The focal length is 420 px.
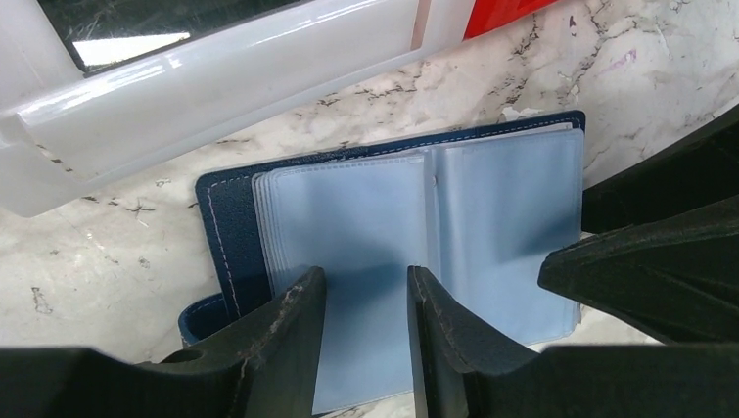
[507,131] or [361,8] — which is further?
[507,131]

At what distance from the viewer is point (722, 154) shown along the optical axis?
0.468ft

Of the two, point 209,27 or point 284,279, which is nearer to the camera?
point 209,27

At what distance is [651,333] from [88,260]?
0.185 m

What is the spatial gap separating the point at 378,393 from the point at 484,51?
141mm

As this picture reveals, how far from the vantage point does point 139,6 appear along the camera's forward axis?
0.391 ft

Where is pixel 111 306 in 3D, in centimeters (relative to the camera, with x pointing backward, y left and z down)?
(-13.6, 8.2, 3.1)

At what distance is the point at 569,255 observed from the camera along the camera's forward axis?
14.6 centimetres

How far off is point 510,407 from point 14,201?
10.0 centimetres

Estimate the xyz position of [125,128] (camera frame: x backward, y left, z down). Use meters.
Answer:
(-0.092, 0.052, -0.017)

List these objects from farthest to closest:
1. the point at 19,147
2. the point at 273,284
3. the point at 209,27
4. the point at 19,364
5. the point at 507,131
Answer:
1. the point at 507,131
2. the point at 273,284
3. the point at 209,27
4. the point at 19,147
5. the point at 19,364

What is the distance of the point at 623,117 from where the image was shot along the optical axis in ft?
0.633

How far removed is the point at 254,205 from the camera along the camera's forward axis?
0.463ft

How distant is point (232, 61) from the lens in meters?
0.093

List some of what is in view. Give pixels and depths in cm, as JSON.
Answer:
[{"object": "white bin", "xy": [214, 80], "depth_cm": 9.5}]

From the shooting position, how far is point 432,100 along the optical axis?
0.519 ft

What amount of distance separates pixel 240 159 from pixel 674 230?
0.135 m

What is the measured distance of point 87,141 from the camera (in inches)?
3.53
